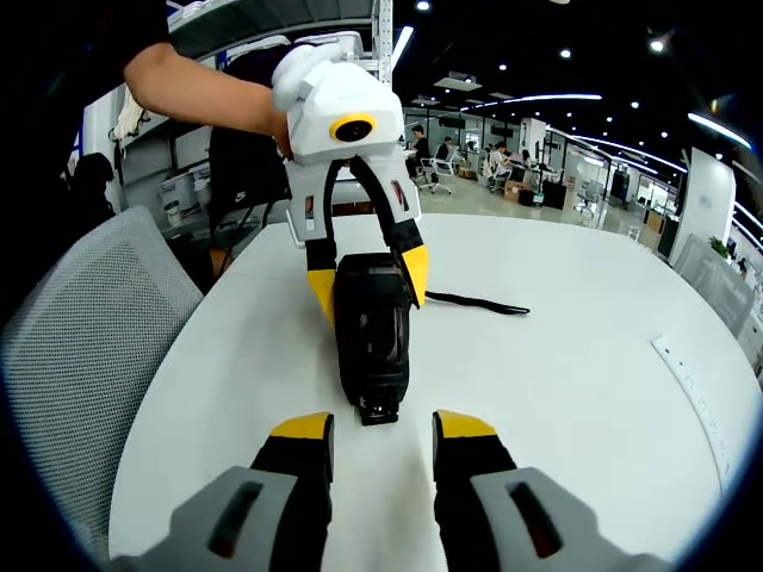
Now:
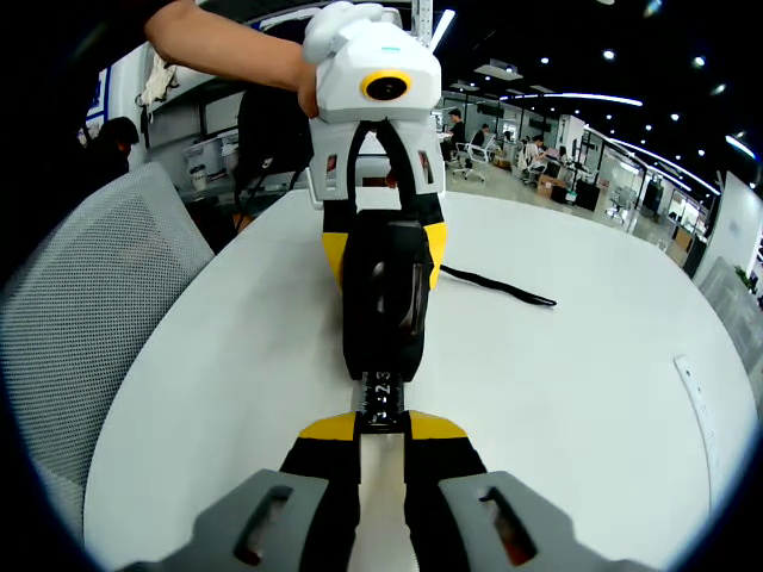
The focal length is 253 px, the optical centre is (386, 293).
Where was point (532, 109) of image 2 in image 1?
[493, 116]
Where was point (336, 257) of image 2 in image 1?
[324, 296]
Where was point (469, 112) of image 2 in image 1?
[431, 127]
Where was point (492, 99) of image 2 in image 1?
[453, 111]
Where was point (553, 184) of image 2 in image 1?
[520, 188]
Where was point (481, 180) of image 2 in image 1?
[448, 193]
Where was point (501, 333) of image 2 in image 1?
[481, 342]
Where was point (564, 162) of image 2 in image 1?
[528, 165]
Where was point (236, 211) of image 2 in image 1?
[212, 245]
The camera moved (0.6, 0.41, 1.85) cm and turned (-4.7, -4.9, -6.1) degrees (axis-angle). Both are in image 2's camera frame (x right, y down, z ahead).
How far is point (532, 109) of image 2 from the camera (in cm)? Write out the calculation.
Same point in image 1: (493, 116)
Lens distortion: too large to triangulate
Depth: about 394.8 cm
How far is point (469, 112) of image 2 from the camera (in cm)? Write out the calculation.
Same point in image 1: (431, 127)
Lens distortion: too large to triangulate
Depth: about 440.2 cm
